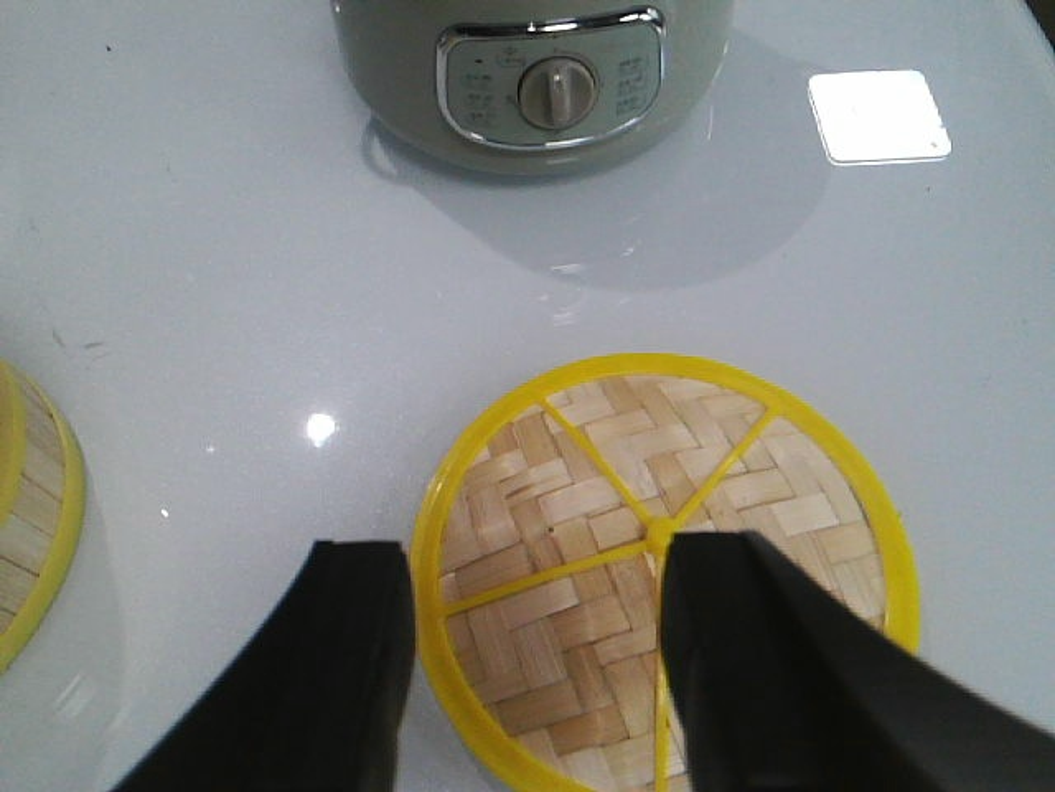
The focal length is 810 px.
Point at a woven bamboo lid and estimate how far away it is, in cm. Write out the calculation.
Location: (557, 502)
Endpoints: (437, 692), (842, 439)
Size in the image = sqrt((842 - 437)**2 + (692 - 439)**2) = 478 px
Real size ~ 22.2 cm
Depth = focal length * real size / size in the image = 810 * 22.2 / 478 = 37.6 cm
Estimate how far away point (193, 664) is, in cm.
36.6
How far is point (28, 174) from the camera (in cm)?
52.9
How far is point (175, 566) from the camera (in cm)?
39.0
